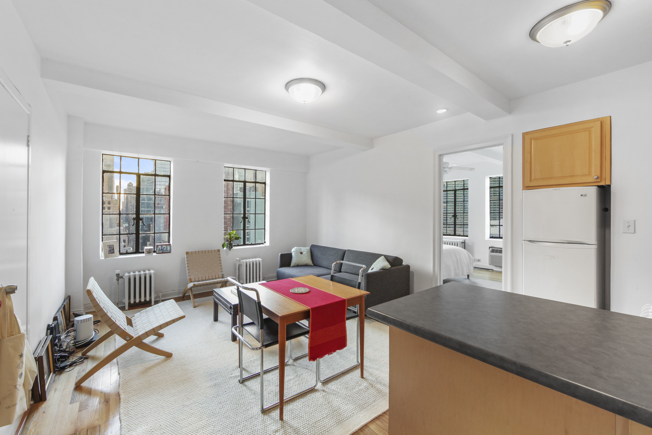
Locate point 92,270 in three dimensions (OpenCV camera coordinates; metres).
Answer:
(-3.40, 0.77, 4.17)

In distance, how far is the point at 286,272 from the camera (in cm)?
506

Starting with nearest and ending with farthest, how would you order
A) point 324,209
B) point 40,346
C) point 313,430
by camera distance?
point 313,430 < point 40,346 < point 324,209

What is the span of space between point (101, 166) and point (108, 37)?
285cm

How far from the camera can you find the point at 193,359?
2826 mm

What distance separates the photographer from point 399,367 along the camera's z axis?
110 cm

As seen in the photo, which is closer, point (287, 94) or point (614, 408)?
point (614, 408)

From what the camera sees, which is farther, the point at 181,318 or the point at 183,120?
the point at 183,120

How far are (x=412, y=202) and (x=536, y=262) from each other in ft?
5.77

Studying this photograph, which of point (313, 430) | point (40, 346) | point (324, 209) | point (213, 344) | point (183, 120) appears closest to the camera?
point (313, 430)

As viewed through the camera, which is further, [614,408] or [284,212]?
[284,212]

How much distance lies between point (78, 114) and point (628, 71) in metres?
5.98

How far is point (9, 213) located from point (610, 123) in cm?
463

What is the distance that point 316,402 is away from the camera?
86.7 inches

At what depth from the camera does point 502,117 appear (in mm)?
3297

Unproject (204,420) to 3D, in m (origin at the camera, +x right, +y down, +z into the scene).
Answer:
(-0.85, 1.41, 2.00)

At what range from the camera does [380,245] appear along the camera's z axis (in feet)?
15.9

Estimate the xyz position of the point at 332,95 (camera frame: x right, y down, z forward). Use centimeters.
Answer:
(7, -132, 311)

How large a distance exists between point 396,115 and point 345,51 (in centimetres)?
164

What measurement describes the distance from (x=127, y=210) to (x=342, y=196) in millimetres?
3645

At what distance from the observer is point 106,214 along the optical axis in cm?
450

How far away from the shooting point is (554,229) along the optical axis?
275 centimetres

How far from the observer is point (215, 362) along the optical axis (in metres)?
2.78
